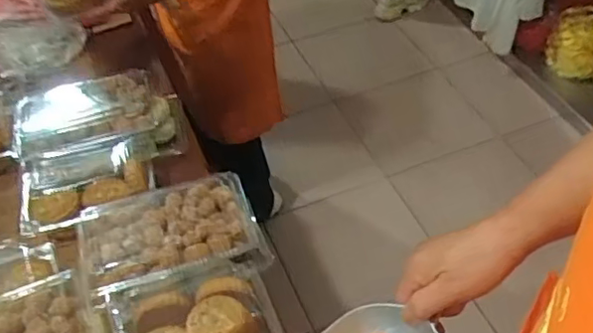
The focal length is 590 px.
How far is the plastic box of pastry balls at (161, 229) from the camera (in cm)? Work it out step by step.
Edges: (78, 261), (255, 219)
Actual span ~ 23.1 cm
Span in pixels = sqrt((255 - 78)**2 + (261 - 219)**2) = 182 px
Depth = focal length * actual span / span in pixels = 590 * 23.1 / 182 = 74.9 cm
